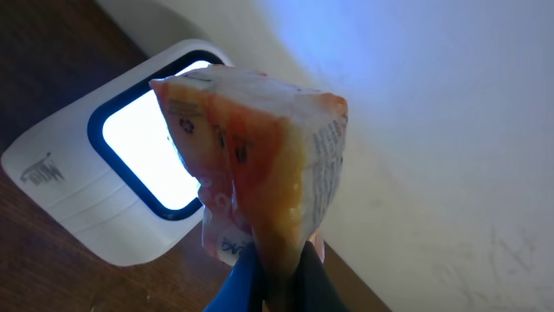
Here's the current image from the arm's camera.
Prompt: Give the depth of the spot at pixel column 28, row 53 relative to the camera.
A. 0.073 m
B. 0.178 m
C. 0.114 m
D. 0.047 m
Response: B.

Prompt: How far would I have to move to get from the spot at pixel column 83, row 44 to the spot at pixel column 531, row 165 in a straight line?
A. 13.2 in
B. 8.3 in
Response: A.

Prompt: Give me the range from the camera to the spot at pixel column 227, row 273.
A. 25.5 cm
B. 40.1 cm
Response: A.

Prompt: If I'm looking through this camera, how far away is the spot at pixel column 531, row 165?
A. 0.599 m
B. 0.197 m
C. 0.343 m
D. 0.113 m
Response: B.

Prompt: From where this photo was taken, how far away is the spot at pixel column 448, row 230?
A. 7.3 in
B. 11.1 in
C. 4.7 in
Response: B.

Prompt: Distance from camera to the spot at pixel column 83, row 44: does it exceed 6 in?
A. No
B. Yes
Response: B.

